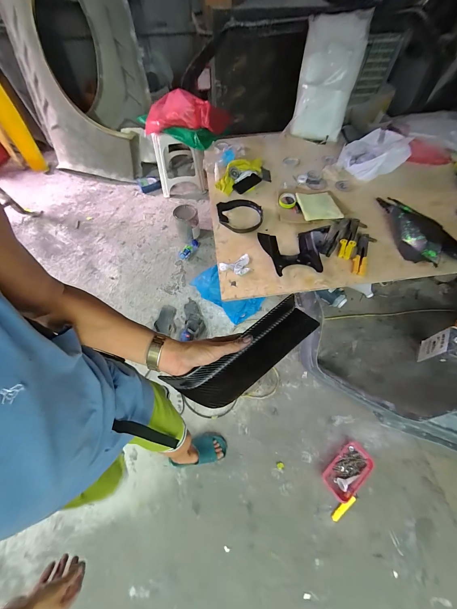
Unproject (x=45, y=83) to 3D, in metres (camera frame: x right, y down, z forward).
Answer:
(-1.156, -1.401, 1.529)

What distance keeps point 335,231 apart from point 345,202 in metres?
0.270

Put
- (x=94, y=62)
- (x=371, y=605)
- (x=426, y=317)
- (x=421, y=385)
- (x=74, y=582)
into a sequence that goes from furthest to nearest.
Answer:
1. (x=94, y=62)
2. (x=426, y=317)
3. (x=421, y=385)
4. (x=371, y=605)
5. (x=74, y=582)

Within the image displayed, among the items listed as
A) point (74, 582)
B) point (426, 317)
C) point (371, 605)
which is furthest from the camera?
point (426, 317)

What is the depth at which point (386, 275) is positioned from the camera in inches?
42.10

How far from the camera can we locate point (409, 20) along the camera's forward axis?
4.237ft

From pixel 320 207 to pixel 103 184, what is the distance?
1727 mm

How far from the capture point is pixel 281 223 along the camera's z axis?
4.022ft

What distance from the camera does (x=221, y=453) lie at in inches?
42.75

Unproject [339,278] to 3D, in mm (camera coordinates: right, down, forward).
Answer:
(490, -115, 1061)

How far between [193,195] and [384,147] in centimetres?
127.7

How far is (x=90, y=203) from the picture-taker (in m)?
1.871

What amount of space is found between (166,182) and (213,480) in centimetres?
194.6

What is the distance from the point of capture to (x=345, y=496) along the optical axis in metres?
1.012

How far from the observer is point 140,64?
1.585 metres

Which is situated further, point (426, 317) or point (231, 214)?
point (426, 317)

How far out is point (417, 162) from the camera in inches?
52.44

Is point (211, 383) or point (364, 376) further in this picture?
point (364, 376)

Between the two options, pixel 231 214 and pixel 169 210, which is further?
pixel 169 210

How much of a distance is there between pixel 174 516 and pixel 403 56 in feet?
10.088

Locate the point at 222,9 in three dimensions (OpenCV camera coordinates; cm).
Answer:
(-3.8, -178.7, 146.1)

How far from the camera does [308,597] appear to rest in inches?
35.38

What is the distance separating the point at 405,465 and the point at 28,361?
148.6 centimetres
